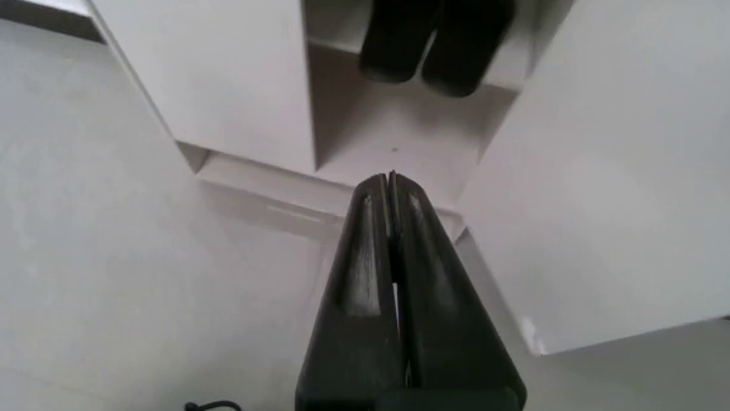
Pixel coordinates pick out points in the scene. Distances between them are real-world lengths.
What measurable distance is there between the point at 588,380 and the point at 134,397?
0.783 meters

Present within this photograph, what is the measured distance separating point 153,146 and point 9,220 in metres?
0.305

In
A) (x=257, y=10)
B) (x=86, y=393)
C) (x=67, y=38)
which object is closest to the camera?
(x=257, y=10)

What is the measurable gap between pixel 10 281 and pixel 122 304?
0.725 feet

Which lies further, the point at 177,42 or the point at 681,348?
the point at 681,348

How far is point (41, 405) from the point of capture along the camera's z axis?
69.8 centimetres

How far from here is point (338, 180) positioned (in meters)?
0.697

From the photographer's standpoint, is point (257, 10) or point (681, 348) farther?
point (681, 348)

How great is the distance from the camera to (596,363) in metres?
0.731

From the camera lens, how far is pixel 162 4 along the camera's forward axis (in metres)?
0.452

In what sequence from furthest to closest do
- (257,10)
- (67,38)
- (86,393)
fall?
(67,38) → (86,393) → (257,10)

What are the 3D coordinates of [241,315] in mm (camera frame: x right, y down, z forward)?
(-225, 200, 754)

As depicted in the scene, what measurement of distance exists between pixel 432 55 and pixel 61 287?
77.3 centimetres

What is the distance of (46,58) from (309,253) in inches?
31.10

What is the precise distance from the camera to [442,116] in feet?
2.432

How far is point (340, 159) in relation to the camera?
708mm

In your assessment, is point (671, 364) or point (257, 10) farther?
point (671, 364)

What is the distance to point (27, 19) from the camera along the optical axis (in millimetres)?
968

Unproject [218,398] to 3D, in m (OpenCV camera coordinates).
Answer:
(-0.251, 0.332, 0.708)

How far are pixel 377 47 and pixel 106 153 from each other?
0.668 metres

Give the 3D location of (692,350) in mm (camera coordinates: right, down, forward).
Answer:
(579, 258, 742)

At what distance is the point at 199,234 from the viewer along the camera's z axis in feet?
2.640

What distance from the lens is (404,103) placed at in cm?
75.2
